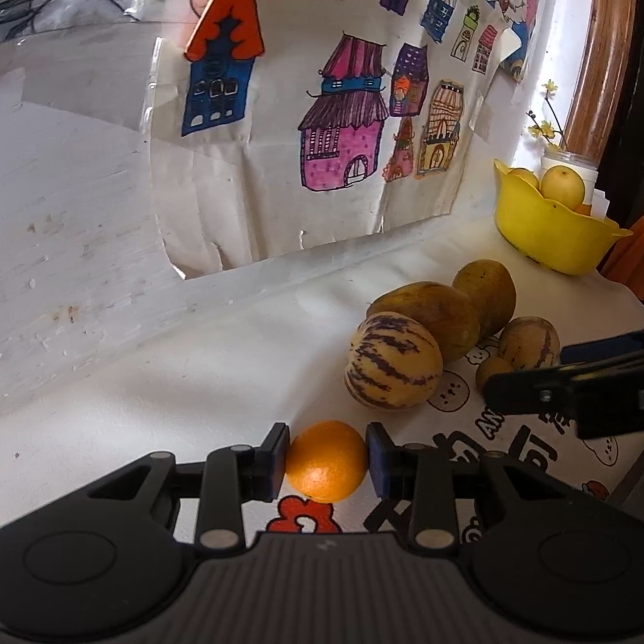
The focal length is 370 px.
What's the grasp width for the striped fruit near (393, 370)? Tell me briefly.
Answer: Maybe 5.0 cm.
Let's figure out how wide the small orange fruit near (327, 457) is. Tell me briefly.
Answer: The small orange fruit near (327, 457): about 3.2 cm.
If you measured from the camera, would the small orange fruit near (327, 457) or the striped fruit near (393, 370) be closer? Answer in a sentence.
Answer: The small orange fruit is the nearer one.
